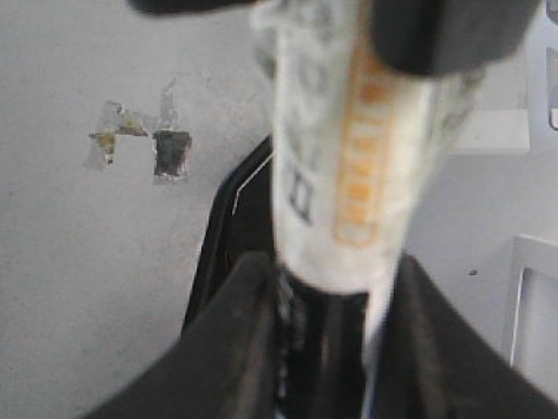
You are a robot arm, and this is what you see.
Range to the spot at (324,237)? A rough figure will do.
86mm
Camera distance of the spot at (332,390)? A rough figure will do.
102mm
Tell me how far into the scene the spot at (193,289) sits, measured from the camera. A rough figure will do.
1011mm
